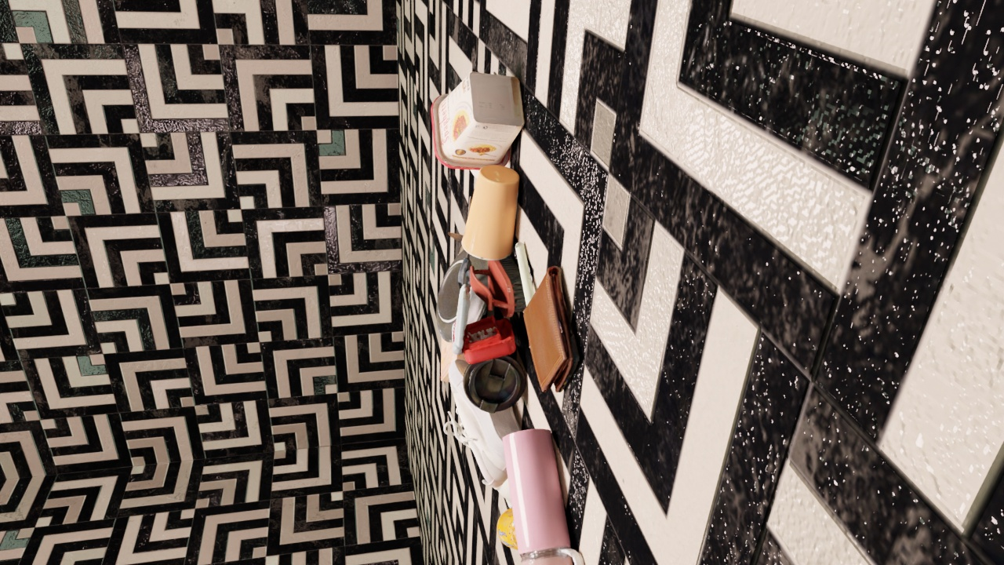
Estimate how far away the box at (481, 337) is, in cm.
106.5
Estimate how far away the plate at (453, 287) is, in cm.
124.6
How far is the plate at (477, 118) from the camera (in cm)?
118.2
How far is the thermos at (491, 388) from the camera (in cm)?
110.6
